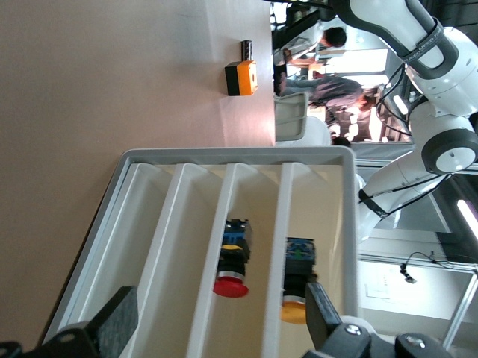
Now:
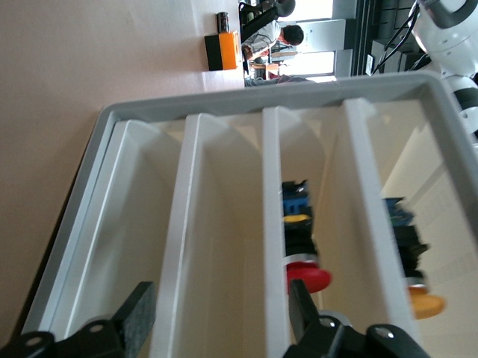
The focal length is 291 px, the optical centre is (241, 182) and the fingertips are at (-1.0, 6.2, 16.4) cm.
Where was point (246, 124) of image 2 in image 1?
[220, 170]
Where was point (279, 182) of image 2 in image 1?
[225, 221]
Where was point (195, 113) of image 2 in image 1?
[182, 163]
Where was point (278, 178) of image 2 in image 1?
[224, 218]
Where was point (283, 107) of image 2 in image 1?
[242, 163]
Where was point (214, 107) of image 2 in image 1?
[196, 158]
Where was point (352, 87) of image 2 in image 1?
[289, 154]
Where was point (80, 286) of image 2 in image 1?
[93, 284]
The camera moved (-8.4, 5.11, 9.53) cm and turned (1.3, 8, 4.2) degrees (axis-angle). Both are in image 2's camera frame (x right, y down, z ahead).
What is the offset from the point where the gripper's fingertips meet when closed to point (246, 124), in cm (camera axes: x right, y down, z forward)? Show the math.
In image 1: (220, 170)
Lens distortion: small
Without the rotation = (220, 170) rotated by (-1.3, -8, -4.2) degrees = (178, 180)
Shift in x = 178 - 246 = -68 px
Pixels from centre = 178 - 241 = -63 px
Depth = (focal length * move right - pixels from centre * move ahead) / shift = (291 * (-8.4) - (-63) * 9.53) / (-68) = (-2444.4 - (-600.39)) / (-68) = -1844.01 / (-68) = 27.1 cm
Right of the camera = (x - centre x) * depth / focal length = (246 - 241) * 27.1 / 291 = 0.5 cm
Down from the camera = (y - centre y) * depth / focal length = (124 - 182) * 27.1 / 291 = -5.4 cm
From the fingertips = (right, down, depth) - fingertips = (0.5, -5.4, 27.1) - (-1.0, 6.2, 16.4) = (1.5, -11.6, 10.7) cm
Between the fingers? no
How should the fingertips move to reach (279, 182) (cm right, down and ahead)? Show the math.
In image 1: (225, 221)
Lens distortion: small
Without the rotation = (225, 221) rotated by (-1.3, -8, -4.2) degrees = (187, 231)
Shift in x = 187 - 279 = -92 px
Pixels from centre = 187 - 241 = -54 px
Depth = (focal length * move right - pixels from centre * move ahead) / shift = (291 * (-8.4) - (-54) * 9.53) / (-92) = (-2444.4 - (-514.62)) / (-92) = -1929.78 / (-92) = 21.0 cm
Right of the camera = (x - centre x) * depth / focal length = (279 - 241) * 21.0 / 291 = 2.7 cm
Down from the camera = (y - centre y) * depth / focal length = (182 - 182) * 21.0 / 291 = 0.0 cm
From the fingertips = (right, down, depth) - fingertips = (2.7, 0.0, 21.0) - (-1.0, 6.2, 16.4) = (3.7, -6.2, 4.6) cm
Between the fingers? no
